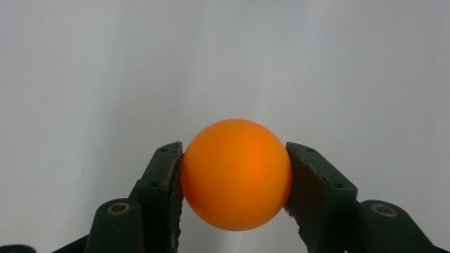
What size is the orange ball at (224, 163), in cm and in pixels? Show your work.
True size ≈ 3.4 cm
Opposite edges: (197, 135), (275, 214)
Apparent size = √((275 - 197)² + (214 - 135)²) = 111 px
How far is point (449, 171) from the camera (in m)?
0.177
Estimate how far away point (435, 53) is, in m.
0.188
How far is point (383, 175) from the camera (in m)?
0.182
